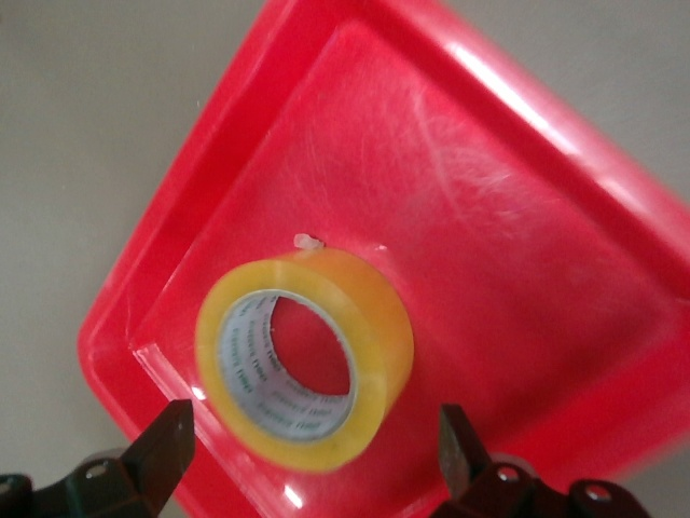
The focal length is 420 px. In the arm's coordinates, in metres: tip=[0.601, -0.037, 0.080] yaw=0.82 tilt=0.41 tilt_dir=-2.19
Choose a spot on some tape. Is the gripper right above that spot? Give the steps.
Tape: at (300, 428)
Where the gripper would land: (353, 376)
Gap right in the image ~ -0.035 m
Gap up in the image ~ -0.041 m
Image right, in the arm's axes = (cos(yaw), sin(yaw)) = (cos(0.82), sin(0.82)) = (0.682, 0.731)
Image up, in the arm's axes = (-sin(yaw), cos(yaw)) = (-0.731, 0.682)
Move = gap right * image right + gap up * image up = -0.035 * (0.682, 0.731) + (-0.041) * (-0.731, 0.682) = (0.006, -0.054) m
Target = tip + move = (0.601, -0.037) + (0.006, -0.054) = (0.607, -0.091) m
Length of the move = sqrt(0.006**2 + (-0.054)**2) = 0.054 m
Lined up (within 0.02 m)? 0.054 >= 0.02, so no
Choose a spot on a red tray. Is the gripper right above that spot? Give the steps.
Red tray: at (368, 126)
Where the gripper would land: (353, 376)
Gap right in the image ~ -0.009 m (measured parallel to the ground, though from here the point appears right of the landing spot)
Gap up in the image ~ 0.119 m
Image right, in the arm's axes = (cos(yaw), sin(yaw)) = (cos(0.82), sin(0.82)) = (0.682, 0.731)
Image up, in the arm's axes = (-sin(yaw), cos(yaw)) = (-0.731, 0.682)
Move = gap right * image right + gap up * image up = -0.009 * (0.682, 0.731) + 0.119 * (-0.731, 0.682) = (-0.093, 0.075) m
Target = tip + move = (0.601, -0.037) + (-0.093, 0.075) = (0.508, 0.038) m
Length of the move = sqrt((-0.093)**2 + 0.075**2) = 0.119 m
Lined up (within 0.02 m)? 0.119 >= 0.02, so no
